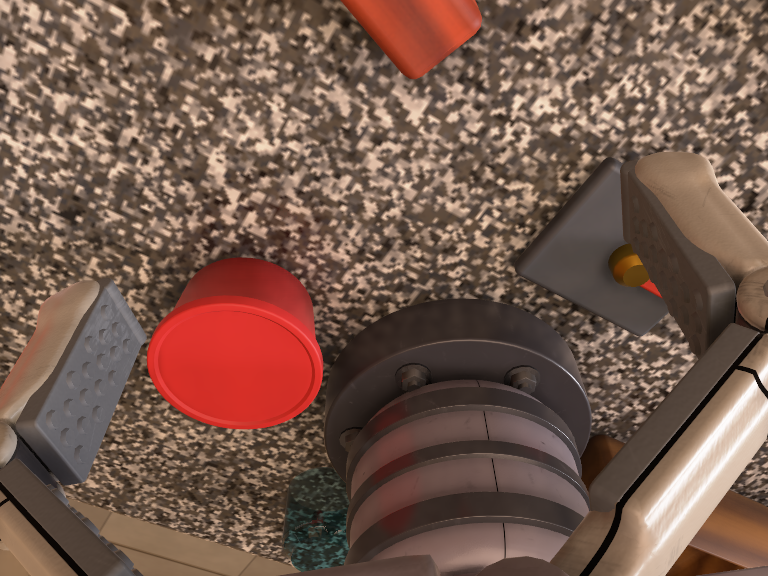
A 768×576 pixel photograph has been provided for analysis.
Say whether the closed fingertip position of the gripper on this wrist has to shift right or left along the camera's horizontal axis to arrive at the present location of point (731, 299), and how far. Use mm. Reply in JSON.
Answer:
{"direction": "right", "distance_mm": 48}

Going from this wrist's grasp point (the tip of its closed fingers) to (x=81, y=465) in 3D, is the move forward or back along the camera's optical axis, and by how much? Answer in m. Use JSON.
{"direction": "back", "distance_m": 0.018}

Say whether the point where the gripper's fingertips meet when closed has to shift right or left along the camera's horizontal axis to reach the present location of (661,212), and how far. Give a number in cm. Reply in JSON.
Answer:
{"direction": "right", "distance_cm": 4.5}

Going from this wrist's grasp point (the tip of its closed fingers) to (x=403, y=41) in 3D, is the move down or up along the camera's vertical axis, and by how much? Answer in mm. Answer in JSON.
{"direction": "up", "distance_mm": 117}

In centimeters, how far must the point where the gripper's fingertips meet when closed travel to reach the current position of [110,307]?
4.7

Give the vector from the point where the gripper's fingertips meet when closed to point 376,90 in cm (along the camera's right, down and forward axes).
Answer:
(-0.1, -11.0, 28.5)

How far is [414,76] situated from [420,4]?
37mm

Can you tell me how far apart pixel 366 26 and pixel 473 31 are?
5.4 centimetres

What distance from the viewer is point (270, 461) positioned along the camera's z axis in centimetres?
61.9

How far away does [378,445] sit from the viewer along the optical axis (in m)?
0.47

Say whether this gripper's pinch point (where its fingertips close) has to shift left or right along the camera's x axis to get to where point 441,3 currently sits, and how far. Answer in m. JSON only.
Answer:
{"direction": "right", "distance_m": 0.032}

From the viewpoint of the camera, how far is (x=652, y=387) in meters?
0.57

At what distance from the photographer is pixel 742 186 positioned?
0.46 meters

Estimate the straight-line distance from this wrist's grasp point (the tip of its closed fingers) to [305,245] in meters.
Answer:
0.35

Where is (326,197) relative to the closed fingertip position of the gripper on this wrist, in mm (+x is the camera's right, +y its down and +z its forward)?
(-34, -53, 329)

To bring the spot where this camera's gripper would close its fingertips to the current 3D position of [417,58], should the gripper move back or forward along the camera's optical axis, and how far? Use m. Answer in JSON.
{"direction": "forward", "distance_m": 0.229}

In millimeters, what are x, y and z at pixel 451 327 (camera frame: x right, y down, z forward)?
(47, 27, 484)

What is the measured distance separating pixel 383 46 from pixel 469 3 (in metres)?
0.05

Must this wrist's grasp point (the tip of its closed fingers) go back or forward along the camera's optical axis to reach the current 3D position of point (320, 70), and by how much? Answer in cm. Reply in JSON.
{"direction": "forward", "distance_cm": 27.7}

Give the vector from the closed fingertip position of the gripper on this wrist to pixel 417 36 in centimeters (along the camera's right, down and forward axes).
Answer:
(2.0, -11.9, 22.2)
